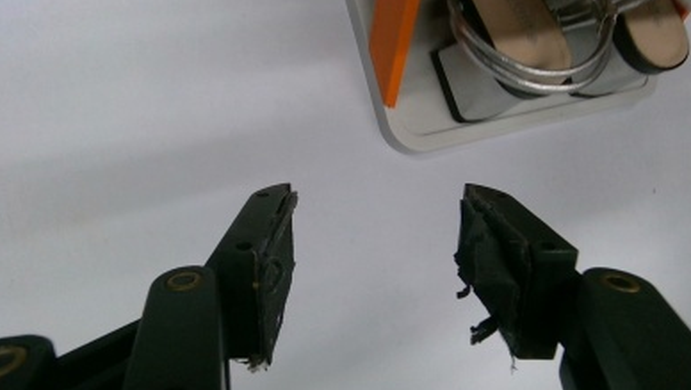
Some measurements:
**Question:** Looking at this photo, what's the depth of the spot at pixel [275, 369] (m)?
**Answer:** That's 0.208 m.

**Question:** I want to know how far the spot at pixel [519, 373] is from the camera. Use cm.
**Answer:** I'd say 25.5 cm.

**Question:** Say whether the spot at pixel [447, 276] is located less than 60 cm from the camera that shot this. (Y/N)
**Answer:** Y

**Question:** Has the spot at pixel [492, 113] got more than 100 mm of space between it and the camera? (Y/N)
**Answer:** Y

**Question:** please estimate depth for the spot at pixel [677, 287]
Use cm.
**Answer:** Somewhere near 30.8 cm.

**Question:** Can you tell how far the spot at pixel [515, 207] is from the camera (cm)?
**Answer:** The depth is 8.9 cm.

